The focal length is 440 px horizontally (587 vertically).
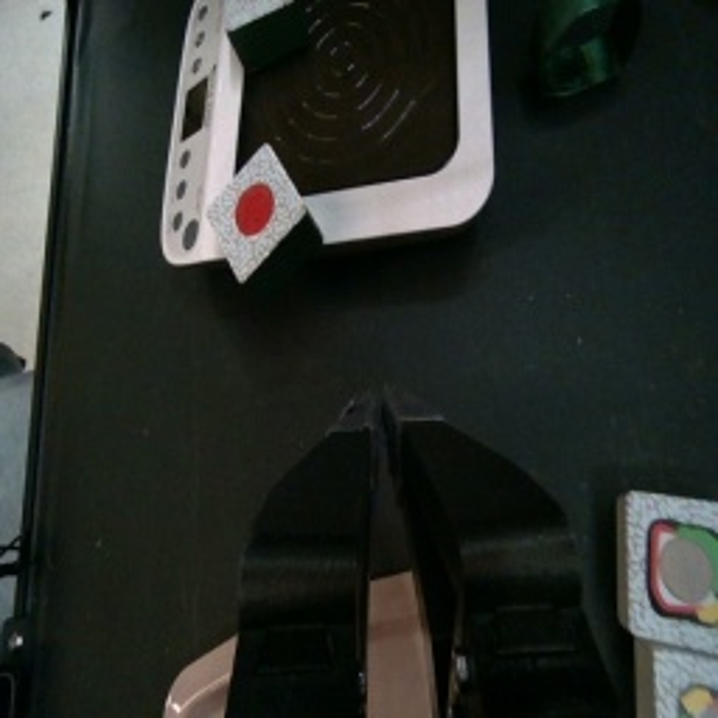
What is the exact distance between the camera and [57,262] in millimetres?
305

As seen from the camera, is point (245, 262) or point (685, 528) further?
point (245, 262)

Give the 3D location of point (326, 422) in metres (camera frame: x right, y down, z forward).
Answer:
(-0.018, 0.025, 0.225)

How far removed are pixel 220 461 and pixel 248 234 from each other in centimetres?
9.3

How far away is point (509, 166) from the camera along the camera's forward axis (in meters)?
0.231

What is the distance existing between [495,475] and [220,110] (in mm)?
232

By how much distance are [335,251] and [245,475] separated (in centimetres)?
9.8

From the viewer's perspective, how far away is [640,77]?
8.79 inches

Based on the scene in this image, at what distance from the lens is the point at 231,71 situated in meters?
0.258

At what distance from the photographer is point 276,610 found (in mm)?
71

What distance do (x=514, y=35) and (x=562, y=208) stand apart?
0.087 m

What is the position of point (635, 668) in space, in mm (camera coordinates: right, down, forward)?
(102, 87, 163)

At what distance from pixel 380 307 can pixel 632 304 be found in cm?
11.8

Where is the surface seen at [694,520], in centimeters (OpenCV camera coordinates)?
(12.1, 4.4, 15.8)

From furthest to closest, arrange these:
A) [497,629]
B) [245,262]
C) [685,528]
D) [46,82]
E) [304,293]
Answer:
[46,82], [304,293], [245,262], [685,528], [497,629]

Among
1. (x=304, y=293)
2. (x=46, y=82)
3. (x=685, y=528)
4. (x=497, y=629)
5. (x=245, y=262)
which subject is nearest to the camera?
(x=497, y=629)

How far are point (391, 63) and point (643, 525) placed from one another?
19.9cm

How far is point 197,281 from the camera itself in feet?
0.877

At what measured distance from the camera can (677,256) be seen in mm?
199

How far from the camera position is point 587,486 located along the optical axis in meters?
0.187

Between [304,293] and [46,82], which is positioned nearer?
[304,293]

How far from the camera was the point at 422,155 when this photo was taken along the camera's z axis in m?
0.213

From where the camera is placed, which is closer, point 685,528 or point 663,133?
point 685,528
